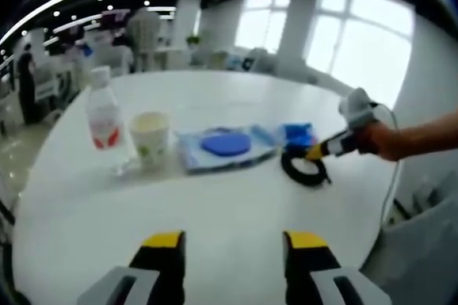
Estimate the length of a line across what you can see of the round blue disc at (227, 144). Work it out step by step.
True size ≈ 9.8 cm
Edge pixels: (201, 144), (250, 144)
Size in the image = 250 - 201 = 49 px
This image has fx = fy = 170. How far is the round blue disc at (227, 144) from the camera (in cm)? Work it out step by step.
Distance from the camera = focal length * true size / size in the image = 170 * 9.8 / 49 = 34.0 cm
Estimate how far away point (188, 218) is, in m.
0.207
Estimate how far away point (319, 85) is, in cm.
218.9
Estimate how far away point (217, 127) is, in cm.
38.8
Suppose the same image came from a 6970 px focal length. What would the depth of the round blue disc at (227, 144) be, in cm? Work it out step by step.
Distance from the camera = focal length * true size / size in the image = 6970 * 9.8 / 49 = 1394.0 cm
